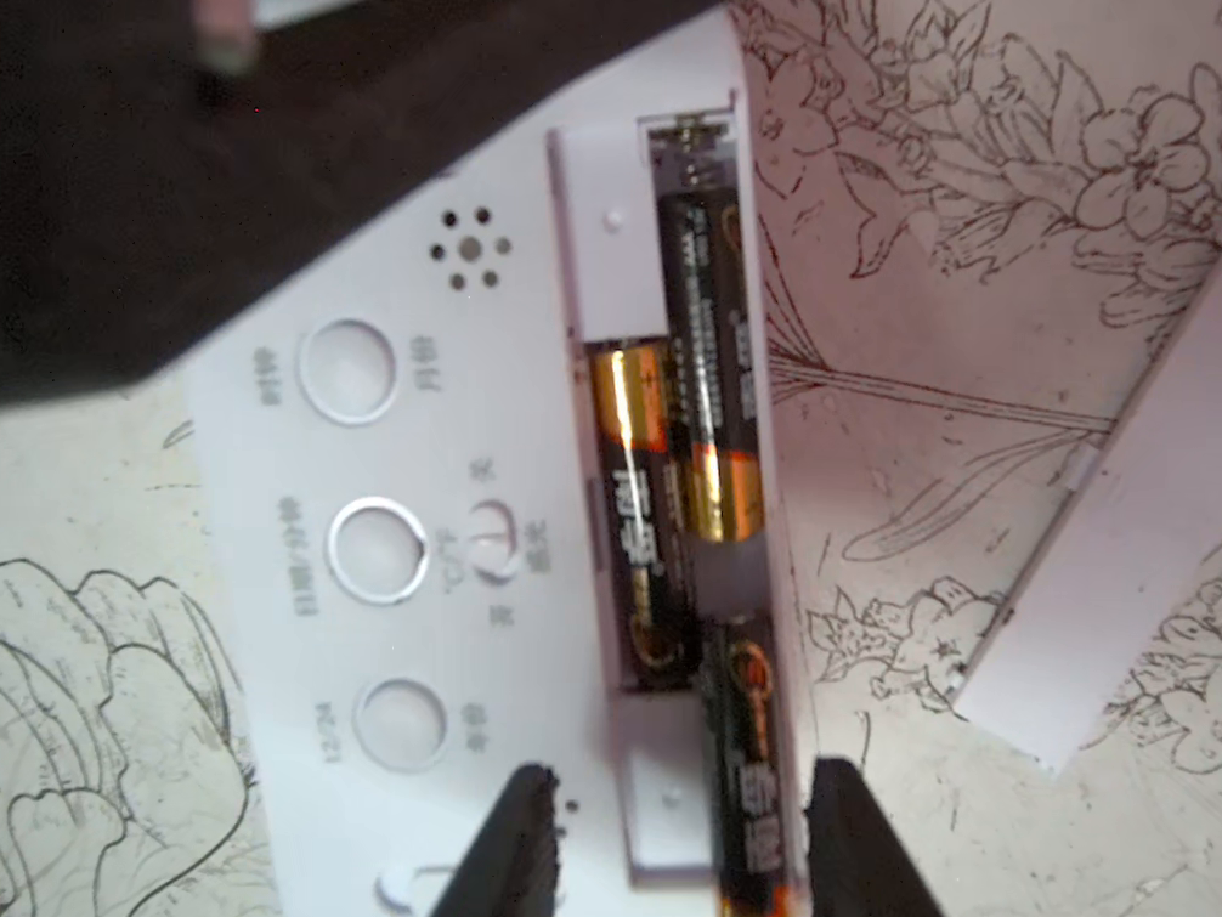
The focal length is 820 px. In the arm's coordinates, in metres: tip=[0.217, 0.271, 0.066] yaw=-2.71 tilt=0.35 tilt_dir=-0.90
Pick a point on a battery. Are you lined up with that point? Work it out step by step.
Battery: pixel (623, 364)
Spot straight below the gripper: (691, 769)
Gap right in the image: about -0.009 m
Gap up in the image: about 0.047 m
Image right, in the arm's axes = (cos(yaw), sin(yaw)) = (cos(-2.71), sin(-2.71)) = (-0.908, -0.418)
Image up, in the arm's axes = (-sin(yaw), cos(yaw)) = (0.418, -0.908)
Move = gap right * image right + gap up * image up = -0.009 * (-0.908, -0.418) + 0.047 * (0.418, -0.908) = (0.028, -0.039) m
Goal = tip + move = (0.217, 0.271) + (0.028, -0.039) = (0.245, 0.232) m
Distance to move = sqrt(0.028^2 + (-0.039)^2) = 0.048 m
Lined up (within 0.02 m)? 0.048 >= 0.02, so no
